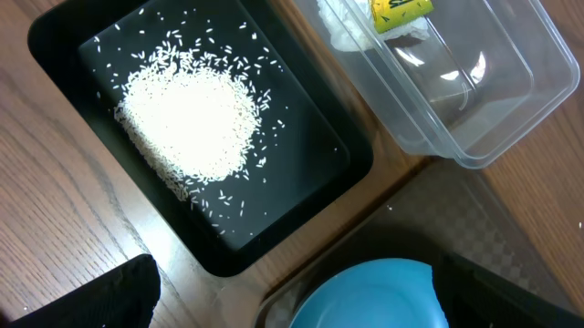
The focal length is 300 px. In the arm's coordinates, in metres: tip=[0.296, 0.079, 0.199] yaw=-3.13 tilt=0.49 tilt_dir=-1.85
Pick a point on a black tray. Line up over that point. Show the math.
Black tray: at (321, 158)
Where the gripper would land: (261, 200)
Gap right in the picture ~ 0.062 m
Gap up in the picture ~ 0.044 m
Picture right, in the arm's axes = (cos(yaw), sin(yaw)) = (cos(-3.13), sin(-3.13)) = (-1.000, -0.012)
Picture up, in the arm's axes = (-sin(yaw), cos(yaw)) = (0.012, -1.000)
Move = gap right * picture right + gap up * picture up = 0.062 * (-1.000, -0.012) + 0.044 * (0.012, -1.000) = (-0.061, -0.045) m
Goal = tip + move = (0.296, 0.079) + (-0.061, -0.045) = (0.235, 0.034) m
Length of the move = sqrt((-0.061)**2 + (-0.045)**2) = 0.076 m
Already lined up (within 0.02 m)? 0.076 >= 0.02, so no
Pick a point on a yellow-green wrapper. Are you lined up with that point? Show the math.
Yellow-green wrapper: at (394, 13)
Where the gripper would land: (261, 200)
Gap right in the picture ~ 0.120 m
Gap up in the picture ~ 0.182 m
Picture right, in the arm's axes = (cos(yaw), sin(yaw)) = (cos(-3.13), sin(-3.13)) = (-1.000, -0.012)
Picture up, in the arm's axes = (-sin(yaw), cos(yaw)) = (0.012, -1.000)
Move = gap right * picture right + gap up * picture up = 0.120 * (-1.000, -0.012) + 0.182 * (0.012, -1.000) = (-0.118, -0.183) m
Goal = tip + move = (0.296, 0.079) + (-0.118, -0.183) = (0.178, -0.104) m
Length of the move = sqrt((-0.118)**2 + (-0.183)**2) = 0.218 m
Lined up (within 0.02 m)? 0.218 >= 0.02, so no
